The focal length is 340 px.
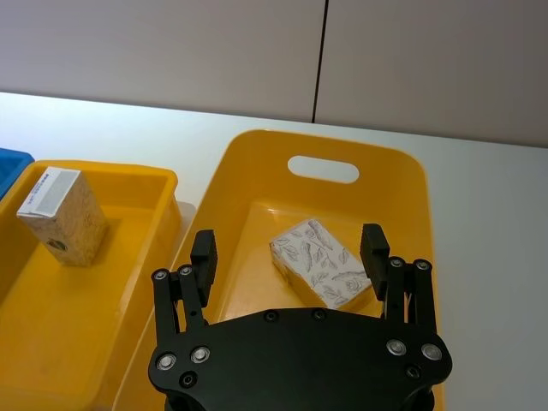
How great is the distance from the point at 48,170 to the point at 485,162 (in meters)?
0.561

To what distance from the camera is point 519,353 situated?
0.338m

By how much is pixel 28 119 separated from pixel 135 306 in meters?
0.442

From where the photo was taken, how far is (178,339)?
112 mm

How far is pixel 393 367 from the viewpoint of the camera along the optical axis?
9.8cm

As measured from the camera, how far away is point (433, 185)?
0.474 m

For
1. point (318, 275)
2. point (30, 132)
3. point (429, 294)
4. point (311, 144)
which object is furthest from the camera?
point (30, 132)

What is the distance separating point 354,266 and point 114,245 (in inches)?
11.17

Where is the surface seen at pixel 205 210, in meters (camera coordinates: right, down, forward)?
(-0.064, 0.005, 0.305)

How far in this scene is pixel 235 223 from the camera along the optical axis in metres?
0.391

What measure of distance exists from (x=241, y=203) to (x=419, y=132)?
30.9 cm

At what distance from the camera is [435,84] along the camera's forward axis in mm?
453

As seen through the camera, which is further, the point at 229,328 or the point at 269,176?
the point at 269,176

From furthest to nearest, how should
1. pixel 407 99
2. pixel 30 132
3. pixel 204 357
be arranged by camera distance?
pixel 30 132
pixel 407 99
pixel 204 357

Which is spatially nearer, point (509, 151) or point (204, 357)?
point (204, 357)

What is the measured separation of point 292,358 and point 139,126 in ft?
1.731

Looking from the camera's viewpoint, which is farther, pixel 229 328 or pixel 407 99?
pixel 407 99

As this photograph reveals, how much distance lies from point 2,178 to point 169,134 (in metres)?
0.225

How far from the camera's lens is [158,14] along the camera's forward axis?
0.458 meters

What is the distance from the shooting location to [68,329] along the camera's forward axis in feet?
1.112

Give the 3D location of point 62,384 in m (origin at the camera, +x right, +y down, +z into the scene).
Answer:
(-0.197, 0.167, 0.309)

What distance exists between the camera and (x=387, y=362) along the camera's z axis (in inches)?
3.93

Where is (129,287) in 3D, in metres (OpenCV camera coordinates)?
(-0.130, 0.074, 0.299)
